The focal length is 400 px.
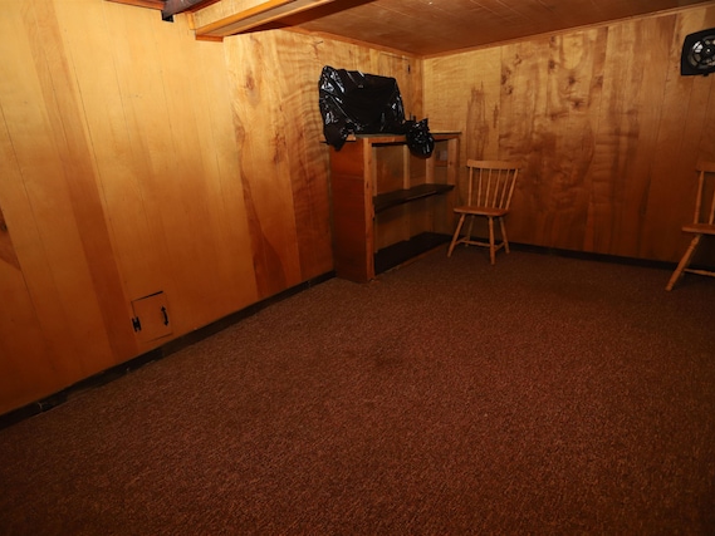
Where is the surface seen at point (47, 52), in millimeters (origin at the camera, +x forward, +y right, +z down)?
(1652, -1304, -908)

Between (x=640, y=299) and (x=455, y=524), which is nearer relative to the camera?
(x=455, y=524)

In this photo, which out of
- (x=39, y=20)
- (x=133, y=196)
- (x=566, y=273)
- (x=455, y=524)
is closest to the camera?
(x=455, y=524)

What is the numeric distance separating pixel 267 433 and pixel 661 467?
143 centimetres

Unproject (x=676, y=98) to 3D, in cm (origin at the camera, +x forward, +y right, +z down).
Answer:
(287, 225, -120)

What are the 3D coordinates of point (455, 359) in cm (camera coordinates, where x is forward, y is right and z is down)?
(209, 51, 48)

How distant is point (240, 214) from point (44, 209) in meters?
1.04

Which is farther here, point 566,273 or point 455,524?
point 566,273

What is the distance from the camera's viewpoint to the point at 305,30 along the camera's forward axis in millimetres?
2780

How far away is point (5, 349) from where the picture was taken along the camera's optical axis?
1.70 m

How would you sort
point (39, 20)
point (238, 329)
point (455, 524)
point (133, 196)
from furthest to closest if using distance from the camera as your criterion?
point (238, 329) > point (133, 196) > point (39, 20) > point (455, 524)

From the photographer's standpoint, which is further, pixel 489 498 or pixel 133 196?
pixel 133 196

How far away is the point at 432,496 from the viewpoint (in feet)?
4.31

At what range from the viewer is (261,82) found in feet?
8.38

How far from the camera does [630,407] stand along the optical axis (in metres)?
1.68

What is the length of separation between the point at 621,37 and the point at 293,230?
2780mm

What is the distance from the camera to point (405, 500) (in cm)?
131

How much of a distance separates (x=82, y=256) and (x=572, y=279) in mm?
3211

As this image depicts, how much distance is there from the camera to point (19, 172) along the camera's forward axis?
1643 mm

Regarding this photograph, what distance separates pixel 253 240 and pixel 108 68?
1206 millimetres

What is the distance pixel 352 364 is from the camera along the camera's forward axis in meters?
2.08

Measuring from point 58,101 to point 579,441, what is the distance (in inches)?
100

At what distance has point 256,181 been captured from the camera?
2629 millimetres
